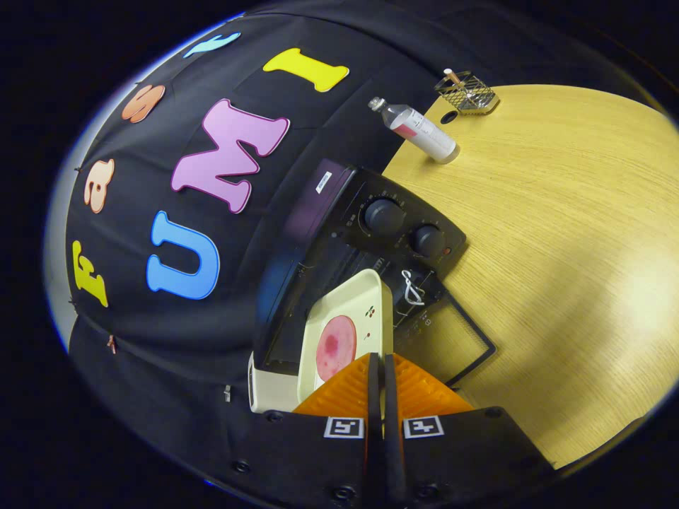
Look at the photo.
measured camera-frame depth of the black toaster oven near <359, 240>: 21.8 cm
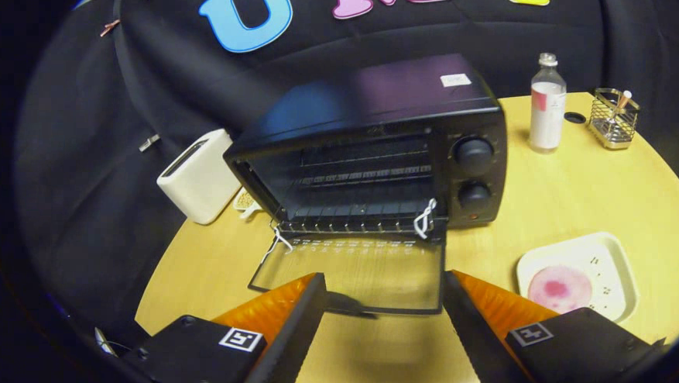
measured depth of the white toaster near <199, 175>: 50.7 cm
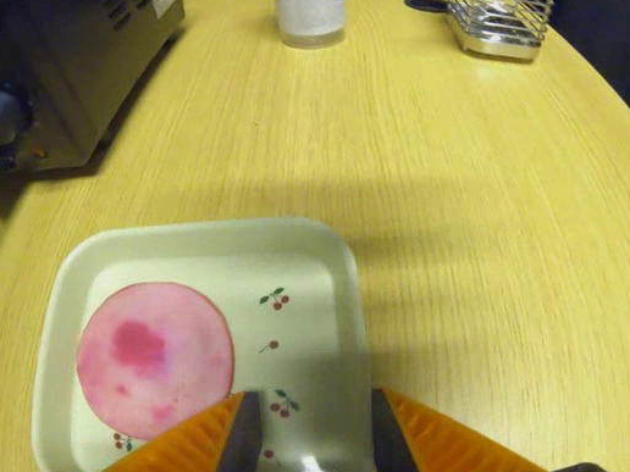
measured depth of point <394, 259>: 18.4 cm
